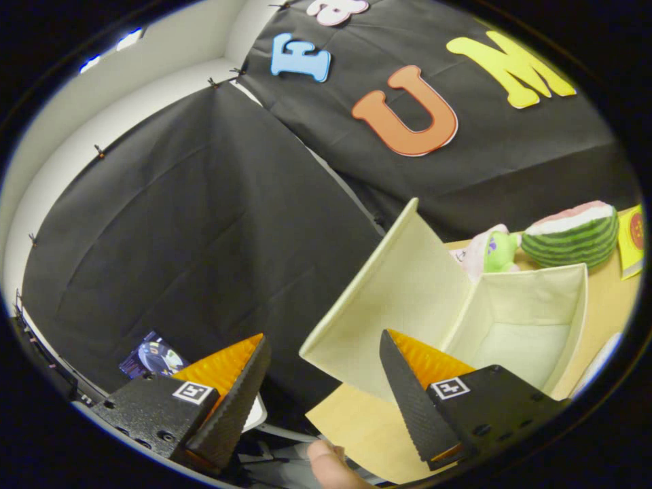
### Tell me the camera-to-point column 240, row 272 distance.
about 82.6 cm

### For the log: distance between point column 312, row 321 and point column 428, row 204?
about 69.6 cm

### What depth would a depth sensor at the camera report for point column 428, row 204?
about 70.6 cm

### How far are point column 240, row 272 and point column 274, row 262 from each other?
about 14.7 cm

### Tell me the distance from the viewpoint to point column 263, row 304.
about 84.5 cm

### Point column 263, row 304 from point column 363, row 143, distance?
about 81.1 cm

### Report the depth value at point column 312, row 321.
about 86.4 cm

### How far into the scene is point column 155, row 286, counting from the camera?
about 68.2 cm

